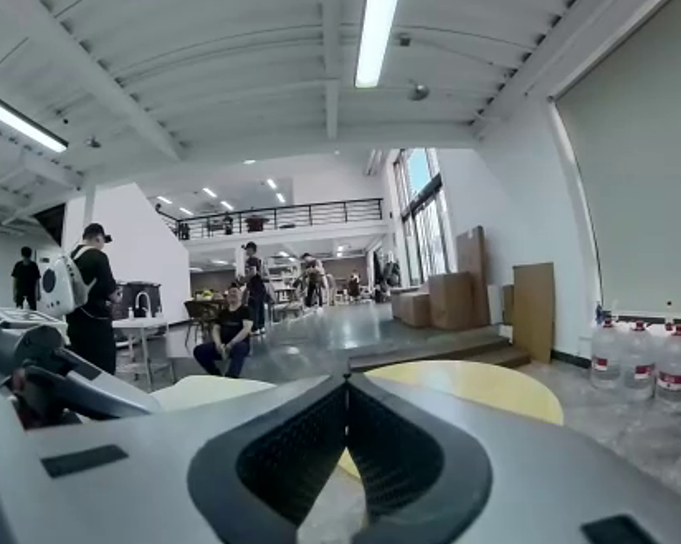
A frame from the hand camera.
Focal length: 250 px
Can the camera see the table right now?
Yes.
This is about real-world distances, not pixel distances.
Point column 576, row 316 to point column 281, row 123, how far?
3.52m.
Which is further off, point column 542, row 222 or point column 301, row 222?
Point column 301, row 222.
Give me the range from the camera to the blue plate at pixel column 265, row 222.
Not in this picture.
